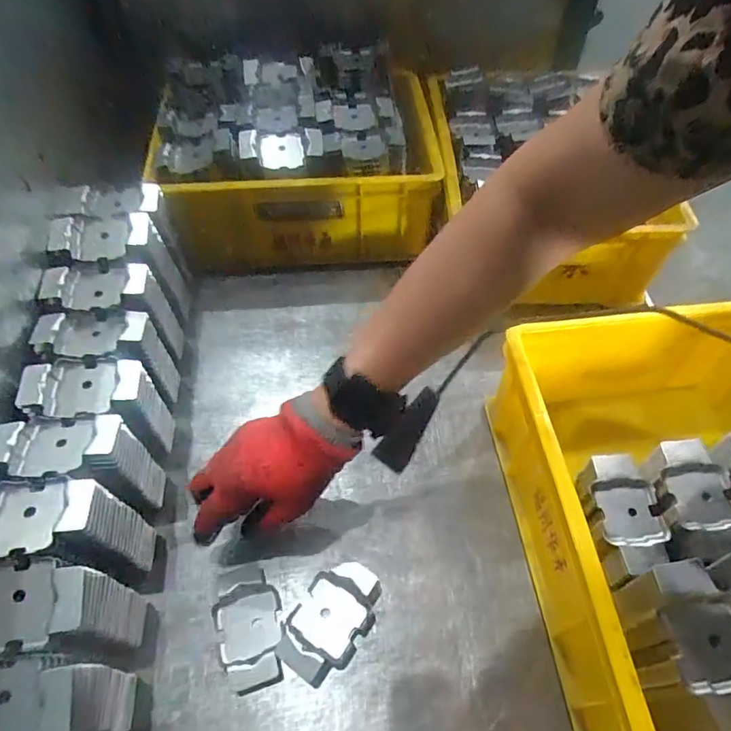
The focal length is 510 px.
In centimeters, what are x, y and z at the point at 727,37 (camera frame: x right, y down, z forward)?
(14.2, -12.8, 19.9)

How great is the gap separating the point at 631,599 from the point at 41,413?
485 millimetres

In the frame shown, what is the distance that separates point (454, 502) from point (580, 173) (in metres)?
0.315

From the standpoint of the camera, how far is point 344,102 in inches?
24.96

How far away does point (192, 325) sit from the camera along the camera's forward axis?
0.611 m

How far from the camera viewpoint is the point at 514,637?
415 millimetres

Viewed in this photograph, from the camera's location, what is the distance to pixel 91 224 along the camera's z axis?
519 millimetres

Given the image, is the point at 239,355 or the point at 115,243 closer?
the point at 115,243

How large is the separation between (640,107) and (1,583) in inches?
17.93

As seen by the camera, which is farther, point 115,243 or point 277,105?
point 277,105

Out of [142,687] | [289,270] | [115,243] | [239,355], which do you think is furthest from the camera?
[289,270]

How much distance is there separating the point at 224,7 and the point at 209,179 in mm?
294

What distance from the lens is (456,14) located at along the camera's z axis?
697 mm

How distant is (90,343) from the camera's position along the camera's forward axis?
461mm

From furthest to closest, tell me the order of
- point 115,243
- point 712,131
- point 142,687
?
1. point 115,243
2. point 142,687
3. point 712,131

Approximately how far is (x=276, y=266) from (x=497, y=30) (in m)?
0.463

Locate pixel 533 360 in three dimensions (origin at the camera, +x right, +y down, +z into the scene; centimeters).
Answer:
(15.8, -0.4, 47.3)

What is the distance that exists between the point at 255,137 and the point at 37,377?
0.330 metres

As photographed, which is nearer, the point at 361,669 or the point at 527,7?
the point at 361,669

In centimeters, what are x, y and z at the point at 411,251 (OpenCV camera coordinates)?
(6.0, -14.3, 65.4)

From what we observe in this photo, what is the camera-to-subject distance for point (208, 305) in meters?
0.630

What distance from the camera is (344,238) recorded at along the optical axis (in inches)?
25.19

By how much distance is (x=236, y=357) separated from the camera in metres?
0.589
